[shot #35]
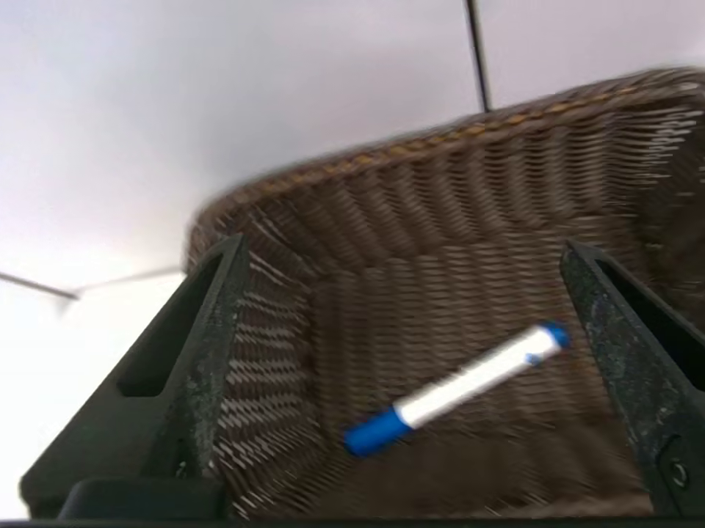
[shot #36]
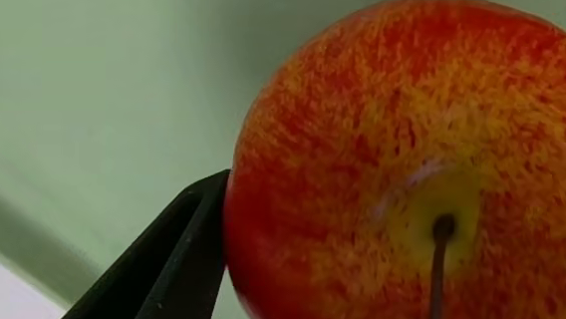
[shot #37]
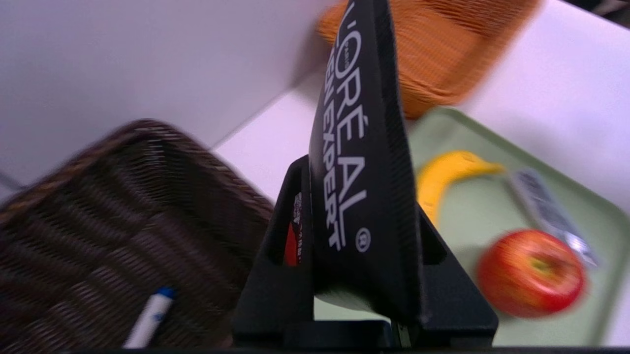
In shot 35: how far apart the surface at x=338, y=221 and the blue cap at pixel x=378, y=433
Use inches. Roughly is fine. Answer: 6 inches
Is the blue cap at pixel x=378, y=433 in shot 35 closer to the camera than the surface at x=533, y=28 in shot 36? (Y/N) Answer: N
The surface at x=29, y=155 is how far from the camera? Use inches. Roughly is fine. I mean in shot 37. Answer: 9 inches
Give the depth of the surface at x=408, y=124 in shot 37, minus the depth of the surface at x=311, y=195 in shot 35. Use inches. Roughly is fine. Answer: 5 inches
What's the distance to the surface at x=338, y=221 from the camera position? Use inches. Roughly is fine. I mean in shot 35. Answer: 12 inches
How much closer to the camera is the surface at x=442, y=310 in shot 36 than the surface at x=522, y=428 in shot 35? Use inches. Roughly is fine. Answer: 8 inches
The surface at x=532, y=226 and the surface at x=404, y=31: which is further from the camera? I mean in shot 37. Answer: The surface at x=404, y=31
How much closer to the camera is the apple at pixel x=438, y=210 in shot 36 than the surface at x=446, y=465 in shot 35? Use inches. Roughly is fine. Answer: 7 inches
